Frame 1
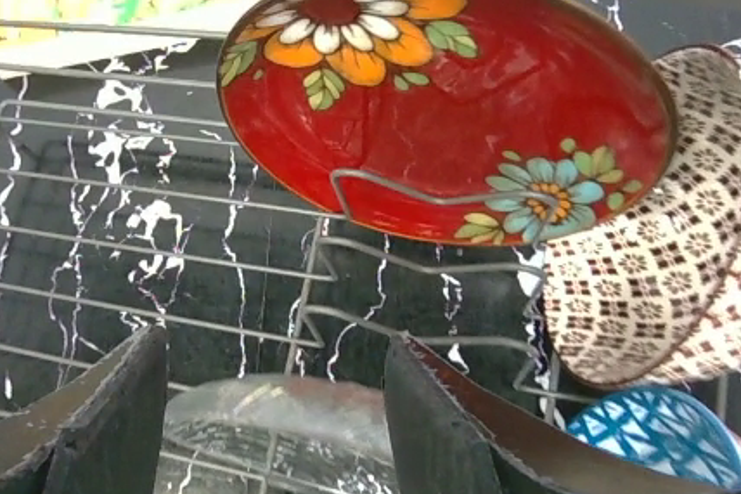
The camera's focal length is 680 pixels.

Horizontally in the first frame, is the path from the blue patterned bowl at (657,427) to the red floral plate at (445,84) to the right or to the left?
left

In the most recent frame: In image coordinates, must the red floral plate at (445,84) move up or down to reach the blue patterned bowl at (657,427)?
down

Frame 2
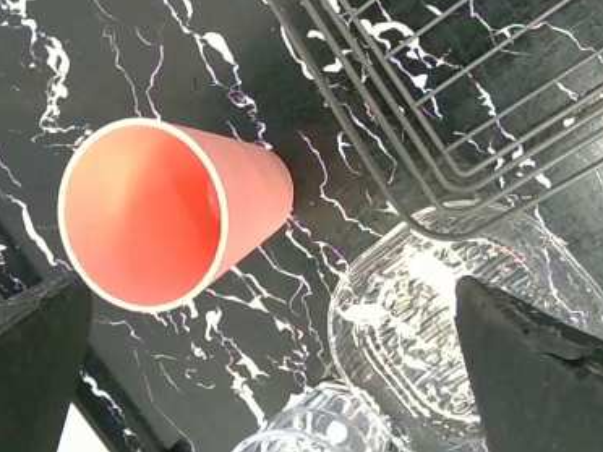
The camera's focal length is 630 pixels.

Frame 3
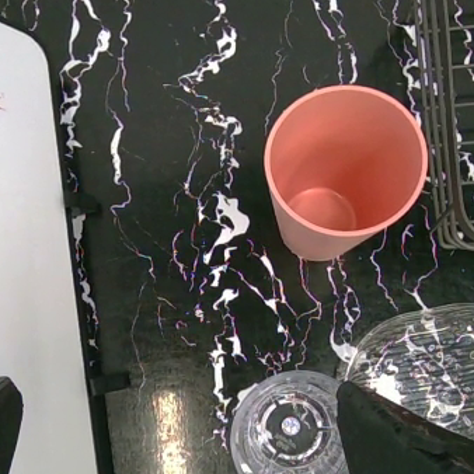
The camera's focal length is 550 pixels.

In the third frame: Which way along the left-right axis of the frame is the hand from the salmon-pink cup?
left

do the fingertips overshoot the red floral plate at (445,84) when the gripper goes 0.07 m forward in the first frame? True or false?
false

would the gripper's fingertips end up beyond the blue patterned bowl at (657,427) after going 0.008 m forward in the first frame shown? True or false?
false

